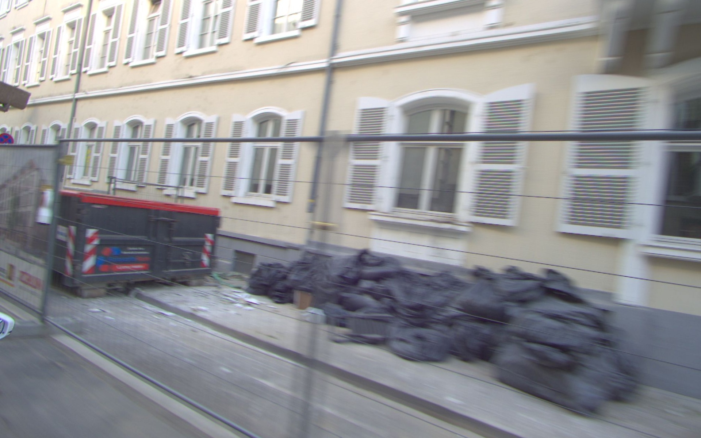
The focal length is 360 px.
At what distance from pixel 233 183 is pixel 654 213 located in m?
8.21

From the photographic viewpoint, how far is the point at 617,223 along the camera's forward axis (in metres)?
5.01

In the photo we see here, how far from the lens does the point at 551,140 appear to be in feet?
4.89

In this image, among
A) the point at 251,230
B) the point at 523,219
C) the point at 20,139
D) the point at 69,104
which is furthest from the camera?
the point at 20,139

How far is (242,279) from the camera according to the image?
8.42m

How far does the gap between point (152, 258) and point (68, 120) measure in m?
11.7

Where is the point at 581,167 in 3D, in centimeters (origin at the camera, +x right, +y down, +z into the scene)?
(336, -87, 527)

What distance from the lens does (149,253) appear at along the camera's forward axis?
6.20 metres

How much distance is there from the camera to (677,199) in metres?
9.61

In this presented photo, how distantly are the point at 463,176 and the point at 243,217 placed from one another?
5223 mm

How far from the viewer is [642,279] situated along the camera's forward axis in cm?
485

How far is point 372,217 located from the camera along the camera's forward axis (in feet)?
22.4

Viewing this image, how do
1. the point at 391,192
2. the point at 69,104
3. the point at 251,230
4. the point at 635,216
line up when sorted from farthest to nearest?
1. the point at 69,104
2. the point at 251,230
3. the point at 391,192
4. the point at 635,216

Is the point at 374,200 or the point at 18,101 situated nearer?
the point at 374,200

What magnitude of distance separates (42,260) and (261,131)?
6.13m

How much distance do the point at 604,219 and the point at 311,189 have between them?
520cm

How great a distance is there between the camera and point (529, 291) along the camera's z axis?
16.1 ft

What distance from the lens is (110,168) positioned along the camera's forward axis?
39.2 ft

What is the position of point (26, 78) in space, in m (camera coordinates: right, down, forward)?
(-14.68, -6.53, 16.25)

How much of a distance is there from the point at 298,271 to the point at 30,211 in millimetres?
3943

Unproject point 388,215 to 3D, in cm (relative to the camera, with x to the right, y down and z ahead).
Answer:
(69, -24, 683)

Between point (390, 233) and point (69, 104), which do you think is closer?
point (390, 233)

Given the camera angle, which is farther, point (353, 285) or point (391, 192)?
point (391, 192)
